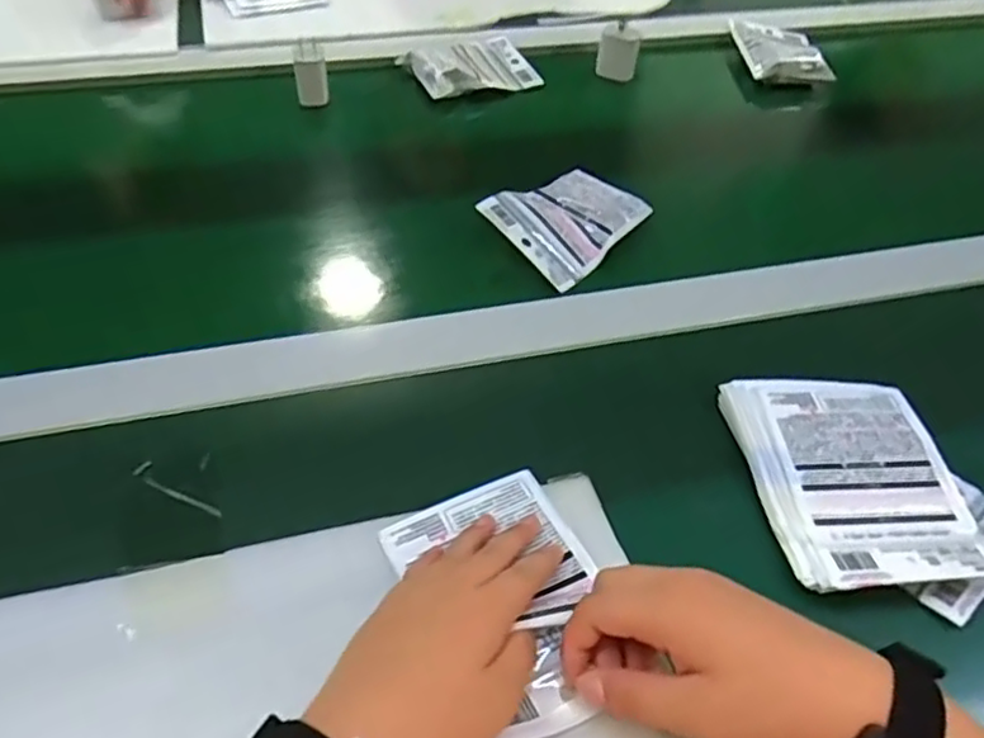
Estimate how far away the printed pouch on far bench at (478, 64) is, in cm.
80.9
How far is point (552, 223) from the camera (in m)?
0.620
